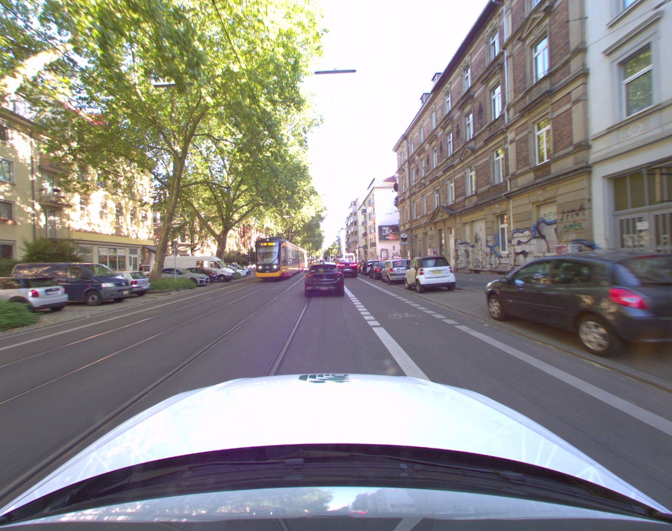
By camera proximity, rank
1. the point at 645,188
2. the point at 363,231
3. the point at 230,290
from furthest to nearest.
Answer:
the point at 363,231 > the point at 230,290 > the point at 645,188

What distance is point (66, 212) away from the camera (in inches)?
977

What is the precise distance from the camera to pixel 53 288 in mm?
11144

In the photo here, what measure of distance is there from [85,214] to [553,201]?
35.7m

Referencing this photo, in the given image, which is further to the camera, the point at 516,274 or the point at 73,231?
the point at 73,231

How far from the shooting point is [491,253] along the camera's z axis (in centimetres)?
1919

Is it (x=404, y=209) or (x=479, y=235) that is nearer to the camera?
(x=479, y=235)

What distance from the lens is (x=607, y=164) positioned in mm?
11216

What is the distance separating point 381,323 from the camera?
7.30 meters

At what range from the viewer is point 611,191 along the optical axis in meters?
11.4

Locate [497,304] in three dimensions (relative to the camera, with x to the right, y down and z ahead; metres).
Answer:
(3.71, 0.89, 7.31)

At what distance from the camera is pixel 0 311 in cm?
850

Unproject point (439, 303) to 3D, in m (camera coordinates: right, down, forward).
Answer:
(3.45, 1.23, 10.48)

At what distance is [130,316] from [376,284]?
1303 cm

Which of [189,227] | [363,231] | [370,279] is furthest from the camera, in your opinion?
[363,231]

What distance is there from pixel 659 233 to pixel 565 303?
26.1ft

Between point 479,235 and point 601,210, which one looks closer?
point 601,210

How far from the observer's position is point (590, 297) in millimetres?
4811

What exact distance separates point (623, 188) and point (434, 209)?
17.1 m

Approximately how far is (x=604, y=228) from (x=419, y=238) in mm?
20981

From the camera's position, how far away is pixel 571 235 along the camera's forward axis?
12859 millimetres

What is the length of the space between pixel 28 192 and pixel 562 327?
105 feet

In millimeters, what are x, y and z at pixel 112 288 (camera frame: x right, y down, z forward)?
(-10132, 1036, 13255)
